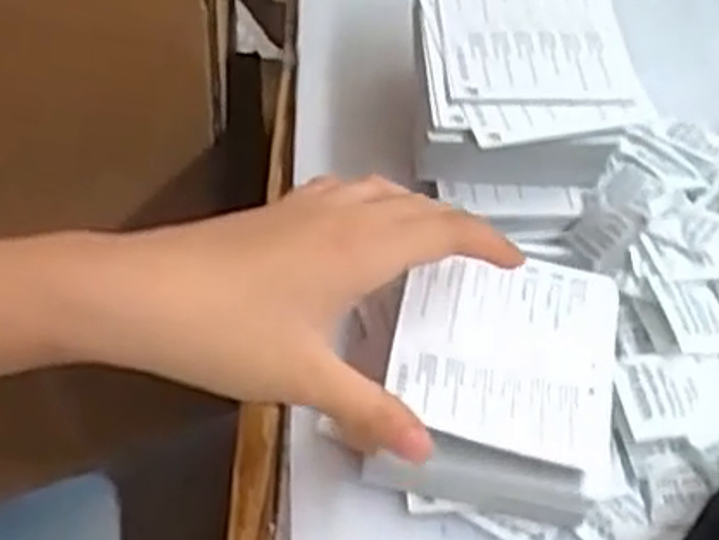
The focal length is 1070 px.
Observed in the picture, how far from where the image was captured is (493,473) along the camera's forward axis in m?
0.422

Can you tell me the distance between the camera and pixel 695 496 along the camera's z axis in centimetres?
43.9

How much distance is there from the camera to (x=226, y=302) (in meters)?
0.350

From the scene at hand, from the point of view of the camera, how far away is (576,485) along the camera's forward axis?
16.37 inches

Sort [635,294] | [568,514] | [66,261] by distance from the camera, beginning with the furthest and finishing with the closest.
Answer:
[635,294]
[568,514]
[66,261]

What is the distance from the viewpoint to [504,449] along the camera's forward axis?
0.412 metres

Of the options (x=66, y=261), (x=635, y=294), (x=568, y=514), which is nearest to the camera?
(x=66, y=261)

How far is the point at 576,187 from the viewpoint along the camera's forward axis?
525mm

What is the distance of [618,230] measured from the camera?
1.599 ft

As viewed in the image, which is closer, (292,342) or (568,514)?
(292,342)

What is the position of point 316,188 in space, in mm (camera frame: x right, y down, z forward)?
(-16, -32, 419)

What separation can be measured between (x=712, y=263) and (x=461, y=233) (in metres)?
0.154

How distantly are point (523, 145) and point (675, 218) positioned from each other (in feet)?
0.277

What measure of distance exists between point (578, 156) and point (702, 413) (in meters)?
0.131

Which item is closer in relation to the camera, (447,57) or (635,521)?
(635,521)

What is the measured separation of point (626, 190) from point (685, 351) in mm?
86

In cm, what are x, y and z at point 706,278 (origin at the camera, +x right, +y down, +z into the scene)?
(16.2, 0.5, 48.9)

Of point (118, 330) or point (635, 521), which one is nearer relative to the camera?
point (118, 330)

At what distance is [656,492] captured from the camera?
0.439m

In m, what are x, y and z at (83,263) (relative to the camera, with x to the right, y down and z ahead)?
(-0.086, -0.003, 0.352)

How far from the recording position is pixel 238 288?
352mm

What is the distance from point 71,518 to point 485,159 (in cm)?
24.3

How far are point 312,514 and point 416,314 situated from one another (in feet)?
0.294
